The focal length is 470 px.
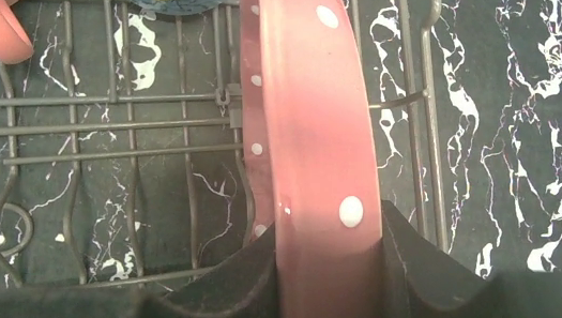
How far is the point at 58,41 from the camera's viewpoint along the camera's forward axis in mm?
270

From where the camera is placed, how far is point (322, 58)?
0.107m

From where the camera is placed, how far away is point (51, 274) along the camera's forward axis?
0.872 feet

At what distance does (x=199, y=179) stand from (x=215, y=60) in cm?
7.1

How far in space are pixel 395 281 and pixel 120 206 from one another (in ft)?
0.708

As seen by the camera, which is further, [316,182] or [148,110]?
[148,110]

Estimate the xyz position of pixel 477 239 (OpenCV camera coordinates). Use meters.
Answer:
(0.142, 0.058, 0.319)

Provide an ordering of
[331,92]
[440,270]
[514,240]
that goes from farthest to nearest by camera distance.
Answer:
[514,240] > [331,92] > [440,270]

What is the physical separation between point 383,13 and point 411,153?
0.322 feet

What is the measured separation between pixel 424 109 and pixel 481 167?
6.4 centimetres

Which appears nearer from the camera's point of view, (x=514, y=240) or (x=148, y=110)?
(x=148, y=110)

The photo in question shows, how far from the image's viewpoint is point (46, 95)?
0.268 meters

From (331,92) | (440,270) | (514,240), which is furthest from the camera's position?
(514,240)

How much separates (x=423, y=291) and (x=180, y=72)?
232mm

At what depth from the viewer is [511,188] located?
1.070 ft

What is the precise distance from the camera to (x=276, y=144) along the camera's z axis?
3.93 inches

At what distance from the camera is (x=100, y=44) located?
274 millimetres

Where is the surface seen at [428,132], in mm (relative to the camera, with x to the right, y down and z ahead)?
(102, -18, 309)

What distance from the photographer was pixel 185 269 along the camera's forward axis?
0.916 feet

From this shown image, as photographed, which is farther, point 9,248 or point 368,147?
point 9,248

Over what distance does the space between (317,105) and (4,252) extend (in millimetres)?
226

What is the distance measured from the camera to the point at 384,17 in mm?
310

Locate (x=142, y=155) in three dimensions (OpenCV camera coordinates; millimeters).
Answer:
(-77, -2, 276)
